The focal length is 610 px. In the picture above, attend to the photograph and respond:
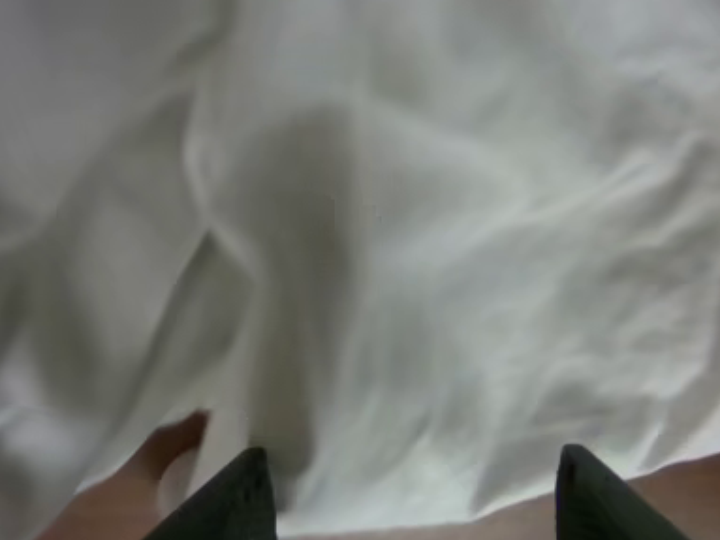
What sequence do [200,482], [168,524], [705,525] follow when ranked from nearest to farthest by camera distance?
[168,524] → [200,482] → [705,525]

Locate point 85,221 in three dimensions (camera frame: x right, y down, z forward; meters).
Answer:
(-0.047, -0.008, 0.109)

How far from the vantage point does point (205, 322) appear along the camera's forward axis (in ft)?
0.399

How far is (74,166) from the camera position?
10.6 cm

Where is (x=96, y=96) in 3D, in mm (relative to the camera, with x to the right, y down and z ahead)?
(-42, -28, 102)

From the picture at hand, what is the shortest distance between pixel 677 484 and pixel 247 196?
0.194m

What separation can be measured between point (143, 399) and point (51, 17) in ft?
0.223

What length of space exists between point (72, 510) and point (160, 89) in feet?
0.275

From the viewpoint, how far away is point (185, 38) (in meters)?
0.101

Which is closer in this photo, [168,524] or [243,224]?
[168,524]

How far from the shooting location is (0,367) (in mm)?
111

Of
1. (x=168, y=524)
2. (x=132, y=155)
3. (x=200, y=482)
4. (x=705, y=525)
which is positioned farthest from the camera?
(x=705, y=525)

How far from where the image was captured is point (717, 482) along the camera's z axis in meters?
0.226

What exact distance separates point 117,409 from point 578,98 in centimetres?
10.9

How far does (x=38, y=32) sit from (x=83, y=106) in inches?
0.47

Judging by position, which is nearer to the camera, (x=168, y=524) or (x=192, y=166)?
(x=168, y=524)

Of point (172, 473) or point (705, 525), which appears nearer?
point (172, 473)

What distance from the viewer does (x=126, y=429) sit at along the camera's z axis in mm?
122

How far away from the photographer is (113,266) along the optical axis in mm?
113

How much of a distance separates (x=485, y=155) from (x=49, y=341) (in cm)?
8.7

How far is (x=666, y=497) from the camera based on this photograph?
0.697 feet

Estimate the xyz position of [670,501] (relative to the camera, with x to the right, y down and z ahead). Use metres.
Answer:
(0.114, 0.085, 0.214)

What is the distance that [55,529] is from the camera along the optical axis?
126 millimetres
